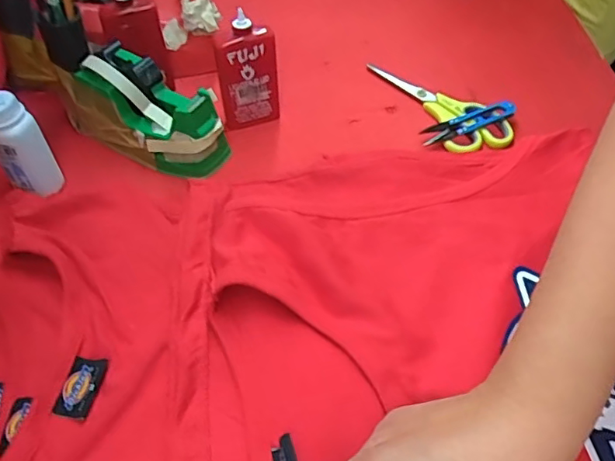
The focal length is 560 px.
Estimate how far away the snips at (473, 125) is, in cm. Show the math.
Edges: (425, 142), (516, 108)
True size ≈ 9.8 cm
Size in pixels = √((516 - 425)² + (142 - 108)²) = 97 px
Distance = focal length · true size / size in pixels = 560 · 9.8 / 97 = 56.6 cm
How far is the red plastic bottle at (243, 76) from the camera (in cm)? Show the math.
Edges: (239, 6), (256, 124)
True size ≈ 11.5 cm
Size in pixels = √((256 - 239)² + (124 - 6)²) = 119 px
Distance = focal length · true size / size in pixels = 560 · 11.5 / 119 = 54.1 cm
